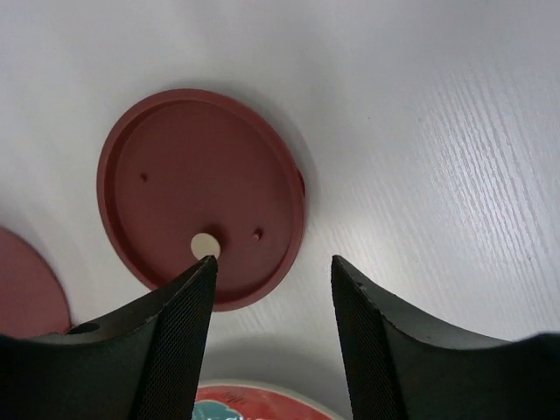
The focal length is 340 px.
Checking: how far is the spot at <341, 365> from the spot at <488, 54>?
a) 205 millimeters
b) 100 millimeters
a
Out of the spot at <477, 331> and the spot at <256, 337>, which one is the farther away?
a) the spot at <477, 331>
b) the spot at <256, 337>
b
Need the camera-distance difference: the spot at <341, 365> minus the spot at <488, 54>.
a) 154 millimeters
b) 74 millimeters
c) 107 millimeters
b
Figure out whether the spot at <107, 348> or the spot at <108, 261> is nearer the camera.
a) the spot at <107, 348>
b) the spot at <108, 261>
a
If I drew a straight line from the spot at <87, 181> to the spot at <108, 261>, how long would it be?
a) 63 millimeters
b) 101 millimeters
a
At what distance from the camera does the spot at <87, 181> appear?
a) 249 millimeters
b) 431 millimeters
a
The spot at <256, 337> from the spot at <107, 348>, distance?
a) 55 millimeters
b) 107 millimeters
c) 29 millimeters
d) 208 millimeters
d
